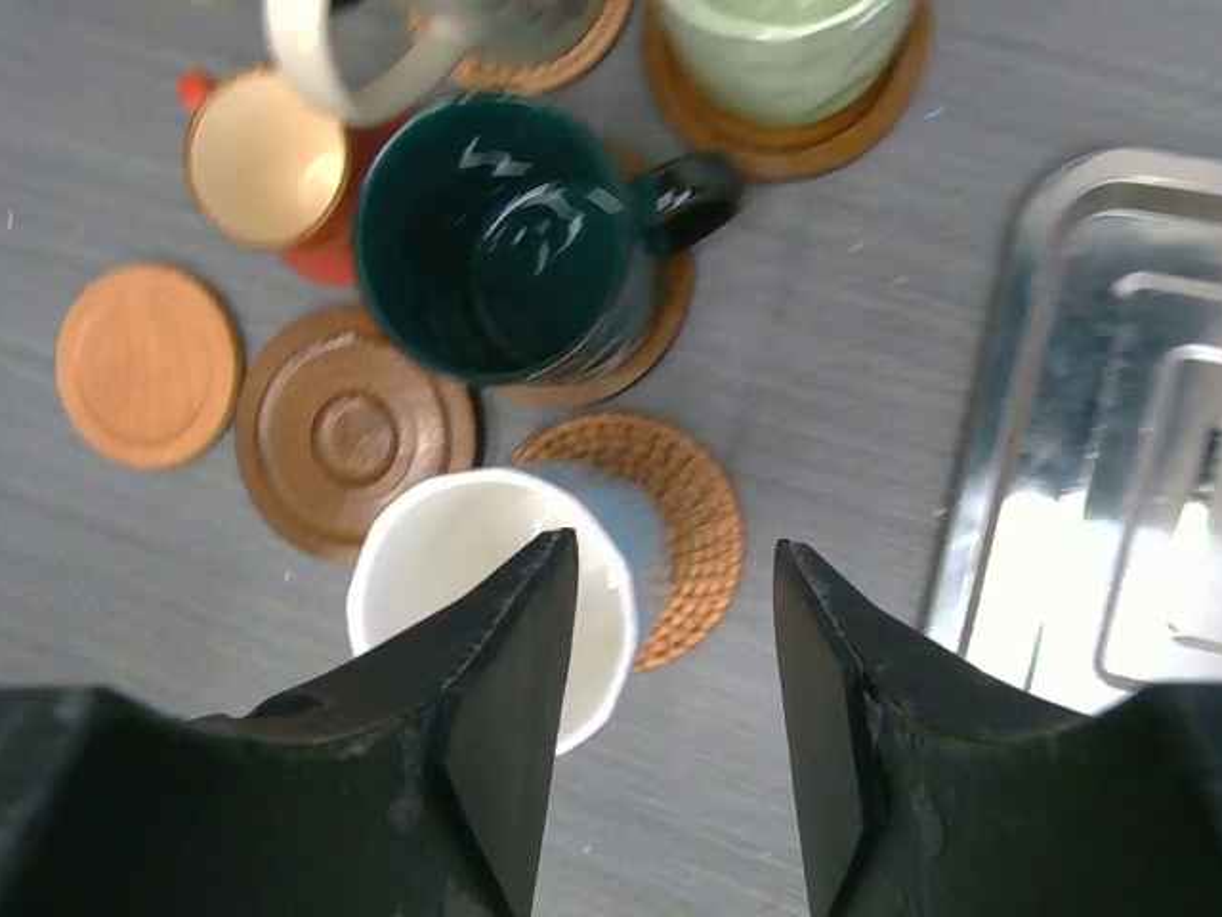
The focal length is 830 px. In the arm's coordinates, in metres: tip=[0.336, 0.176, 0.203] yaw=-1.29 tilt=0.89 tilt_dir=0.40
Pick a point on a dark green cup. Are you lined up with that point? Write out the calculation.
Dark green cup: at (514, 239)
Where the gripper would land if lowered vertically: (748, 504)
Error right in the picture ≈ -0.089 m
Error up in the picture ≈ 0.103 m
Picture right, in the arm's axes = (cos(yaw), sin(yaw)) = (cos(-1.29), sin(-1.29)) = (0.277, -0.961)
Picture up, in the arm's axes = (-sin(yaw), cos(yaw)) = (0.961, 0.277)
Move = error right × picture right + error up × picture up = -0.089 × (0.277, -0.961) + 0.103 × (0.961, 0.277) = (0.074, 0.114) m
New position = tip + move = (0.336, 0.176) + (0.074, 0.114) = (0.410, 0.290) m
Distance to move = √(0.074² + 0.114²) = 0.136 m
Lined up (within 0.02 m)? 0.136 ≥ 0.02, so no
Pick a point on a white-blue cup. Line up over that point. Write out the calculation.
White-blue cup: at (463, 520)
Where the gripper would land if lowered vertically: (748, 504)
Error right in the picture ≈ -0.070 m
Error up in the picture ≈ 0.000 m
Picture right, in the arm's axes = (cos(yaw), sin(yaw)) = (cos(-1.29), sin(-1.29)) = (0.277, -0.961)
Picture up, in the arm's axes = (-sin(yaw), cos(yaw)) = (0.961, 0.277)
Move = error right × picture right + error up × picture up = -0.070 × (0.277, -0.961) + 0.000 × (0.961, 0.277) = (-0.019, 0.067) m
New position = tip + move = (0.336, 0.176) + (-0.019, 0.067) = (0.317, 0.243) m
Distance to move = √((-0.019)² + 0.067²) = 0.070 m
Lined up to begin with (within 0.02 m)? 0.070 ≥ 0.02, so no
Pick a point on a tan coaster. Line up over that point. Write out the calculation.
Tan coaster: at (636, 447)
Where the gripper would land if lowered vertically: (748, 504)
Error right in the picture ≈ -0.045 m
Error up in the picture ≈ 0.022 m
Picture right, in the arm's axes = (cos(yaw), sin(yaw)) = (cos(-1.29), sin(-1.29)) = (0.277, -0.961)
Picture up, in the arm's axes = (-sin(yaw), cos(yaw)) = (0.961, 0.277)
Move = error right × picture right + error up × picture up = -0.045 × (0.277, -0.961) + 0.022 × (0.961, 0.277) = (0.009, 0.049) m
New position = tip + move = (0.336, 0.176) + (0.009, 0.049) = (0.345, 0.225) m
Distance to move = √(0.009² + 0.049²) = 0.050 m
Lined up to begin with (within 0.02 m)? 0.050 ≥ 0.02, so no
